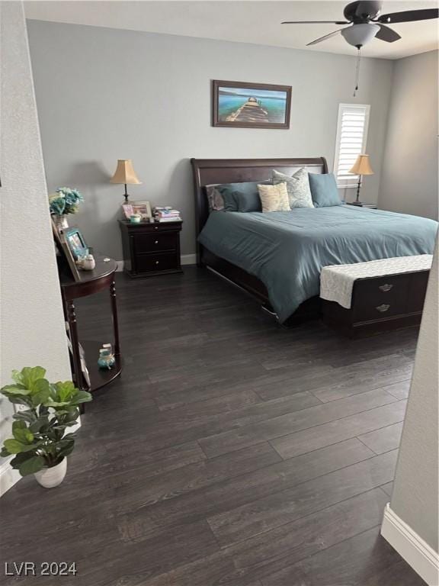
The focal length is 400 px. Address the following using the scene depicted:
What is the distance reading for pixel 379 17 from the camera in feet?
11.0

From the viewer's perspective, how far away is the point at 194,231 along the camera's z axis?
537cm

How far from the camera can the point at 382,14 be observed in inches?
152

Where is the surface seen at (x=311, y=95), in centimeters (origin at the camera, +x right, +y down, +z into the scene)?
(126, -271, 555)

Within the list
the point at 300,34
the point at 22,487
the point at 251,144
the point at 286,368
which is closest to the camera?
the point at 22,487

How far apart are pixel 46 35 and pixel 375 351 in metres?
4.39

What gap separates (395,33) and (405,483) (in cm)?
369

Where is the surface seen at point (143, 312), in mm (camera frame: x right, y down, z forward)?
(-714, 183, 3803)

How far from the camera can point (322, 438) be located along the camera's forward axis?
215 cm

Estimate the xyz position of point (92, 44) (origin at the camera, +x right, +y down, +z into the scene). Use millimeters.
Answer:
(-1361, -2660, 4328)

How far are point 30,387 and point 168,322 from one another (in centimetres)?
194

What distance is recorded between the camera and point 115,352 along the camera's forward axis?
9.30 feet

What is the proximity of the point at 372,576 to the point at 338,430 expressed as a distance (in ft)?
2.65

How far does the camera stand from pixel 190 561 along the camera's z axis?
1.49 metres

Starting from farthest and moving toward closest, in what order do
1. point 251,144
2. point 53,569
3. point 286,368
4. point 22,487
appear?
point 251,144
point 286,368
point 22,487
point 53,569

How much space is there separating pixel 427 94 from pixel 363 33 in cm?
269

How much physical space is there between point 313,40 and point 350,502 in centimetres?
491

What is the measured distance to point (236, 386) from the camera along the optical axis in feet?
8.59

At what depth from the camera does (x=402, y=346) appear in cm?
315

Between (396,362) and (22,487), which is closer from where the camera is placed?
(22,487)

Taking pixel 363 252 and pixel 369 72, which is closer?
pixel 363 252

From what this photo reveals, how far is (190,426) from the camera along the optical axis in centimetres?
223

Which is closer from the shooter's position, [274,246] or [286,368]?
[286,368]
